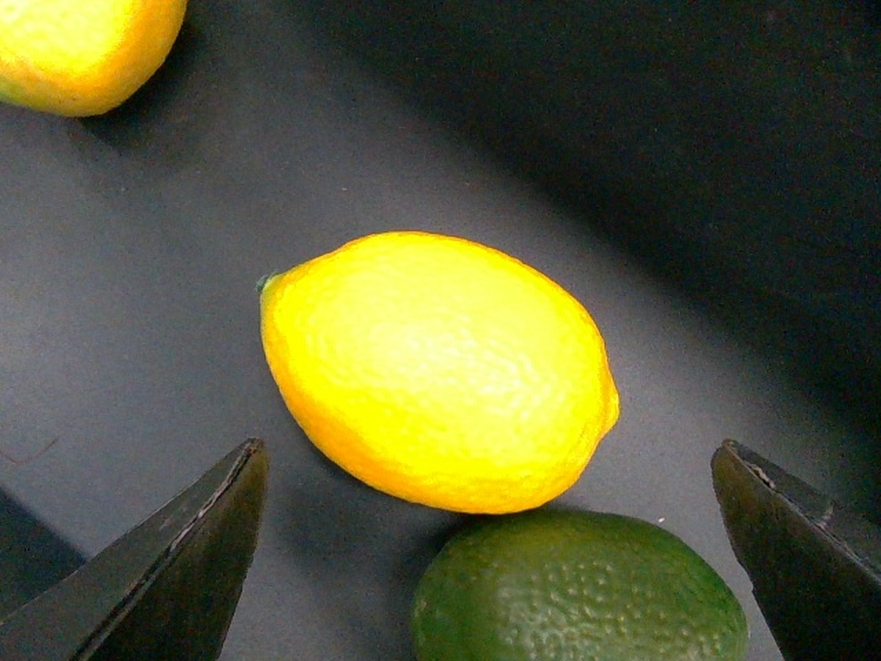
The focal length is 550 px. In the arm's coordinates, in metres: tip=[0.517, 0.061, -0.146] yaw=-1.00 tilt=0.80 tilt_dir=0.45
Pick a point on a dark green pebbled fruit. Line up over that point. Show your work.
Dark green pebbled fruit: pixel (578, 595)
Spot straight below the gripper: (466, 464)
Error right in the image: about 0.028 m
Error up in the image: about -0.027 m
Image right, in the arm's axes = (cos(yaw), sin(yaw)) = (cos(-1.00), sin(-1.00)) = (0.540, -0.841)
Image up, in the arm's axes = (-sin(yaw), cos(yaw)) = (0.841, 0.540)
Move = error right * image right + error up * image up = 0.028 * (0.540, -0.841) + (-0.027) * (0.841, 0.540) = (-0.008, -0.038) m
Goal = tip + move = (0.517, 0.061) + (-0.008, -0.038) = (0.509, 0.023) m
Distance to move = sqrt((-0.008)^2 + (-0.038)^2) = 0.039 m
Lined up before moving (within 0.02 m)? 0.039 >= 0.02, so no
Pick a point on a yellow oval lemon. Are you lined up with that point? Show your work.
Yellow oval lemon: pixel (437, 369)
Spot straight below the gripper: (466, 464)
Error right in the image: about -0.006 m
Error up in the image: about 0.020 m
Image right, in the arm's axes = (cos(yaw), sin(yaw)) = (cos(-1.00), sin(-1.00)) = (0.540, -0.841)
Image up, in the arm's axes = (-sin(yaw), cos(yaw)) = (0.841, 0.540)
Move = error right * image right + error up * image up = -0.006 * (0.540, -0.841) + 0.020 * (0.841, 0.540) = (0.014, 0.016) m
Goal = tip + move = (0.517, 0.061) + (0.014, 0.016) = (0.531, 0.077) m
Distance to move = sqrt(0.014^2 + 0.016^2) = 0.021 m
Lined up (within 0.02 m)? 0.021 >= 0.02, so no
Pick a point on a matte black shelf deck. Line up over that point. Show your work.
Matte black shelf deck: pixel (139, 274)
Spot straight below the gripper: (466, 464)
Error right in the image: about -0.095 m
Error up in the image: about 0.059 m
Image right, in the arm's axes = (cos(yaw), sin(yaw)) = (cos(-1.00), sin(-1.00)) = (0.540, -0.841)
Image up, in the arm's axes = (-sin(yaw), cos(yaw)) = (0.841, 0.540)
Move = error right * image right + error up * image up = -0.095 * (0.540, -0.841) + 0.059 * (0.841, 0.540) = (-0.002, 0.112) m
Goal = tip + move = (0.517, 0.061) + (-0.002, 0.112) = (0.515, 0.173) m
Distance to move = sqrt((-0.002)^2 + 0.112^2) = 0.112 m
Lined up before moving (within 0.02 m)? 0.112 >= 0.02, so no
